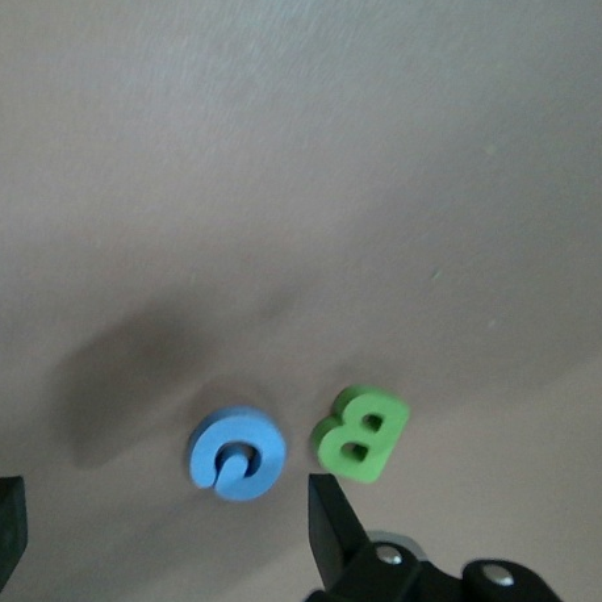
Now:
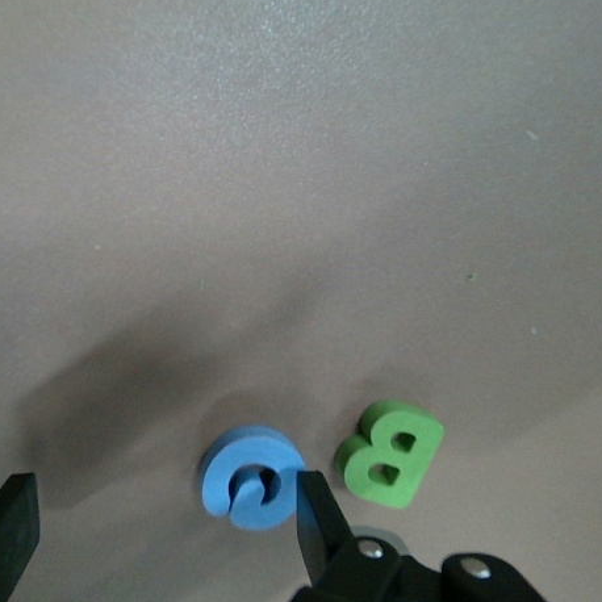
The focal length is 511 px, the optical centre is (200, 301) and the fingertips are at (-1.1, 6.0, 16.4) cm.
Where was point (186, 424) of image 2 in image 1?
[176, 405]
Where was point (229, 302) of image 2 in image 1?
[217, 295]
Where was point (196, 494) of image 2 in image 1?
[185, 468]
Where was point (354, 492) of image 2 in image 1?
[327, 467]
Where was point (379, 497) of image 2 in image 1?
[350, 472]
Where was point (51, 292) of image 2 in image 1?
[57, 283]
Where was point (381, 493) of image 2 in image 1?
[352, 469]
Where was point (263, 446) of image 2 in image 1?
[247, 425]
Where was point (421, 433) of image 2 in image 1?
[389, 414]
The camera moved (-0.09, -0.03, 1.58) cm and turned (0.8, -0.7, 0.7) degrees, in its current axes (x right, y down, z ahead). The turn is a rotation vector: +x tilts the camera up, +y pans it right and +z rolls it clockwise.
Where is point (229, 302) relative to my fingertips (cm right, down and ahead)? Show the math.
Match in image 1: (217, 295)
Lens distortion: small
Without the rotation = (217, 295) rotated by (-0.8, 0.7, -0.7) degrees = (223, 302)
Disparity in x = 223 - 229 = -6 px, too small to triangulate
Depth ≈ 14.8 cm
Right of the camera = (x - centre x) * depth / focal length = (229 - 200) * 14.8 / 511 = 0.8 cm
Down from the camera = (y - centre y) * depth / focal length = (302 - 301) * 14.8 / 511 = 0.0 cm
Offset = (right, down, depth) - fingertips = (0.8, 0.0, 14.8) - (-1.1, 6.0, 16.4) = (1.9, -6.0, -1.6) cm
Between the fingers? no
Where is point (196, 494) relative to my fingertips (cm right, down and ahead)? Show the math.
Match in image 1: (185, 468)
Lens distortion: small
Without the rotation = (185, 468) rotated by (-0.8, 0.7, -0.7) degrees = (193, 476)
Disparity in y = 476 - 494 = -18 px
Pixels from centre = 476 - 301 = 175 px
Depth = (focal length * move down - pixels from centre * move ahead) / disparity = (511 * (-0.03) - 175 * 1.58) / (-18) = (-15.33 - 276.5) / (-18) = -291.83 / (-18) = 16.2 cm
Right of the camera = (x - centre x) * depth / focal length = (196 - 200) * 16.2 / 511 = -0.1 cm
Down from the camera = (y - centre y) * depth / focal length = (494 - 301) * 16.2 / 511 = 6.1 cm
Offset = (right, down, depth) - fingertips = (-0.1, 6.1, 16.2) - (-1.1, 6.0, 16.4) = (1.0, 0.1, -0.2) cm
Between the fingers? yes
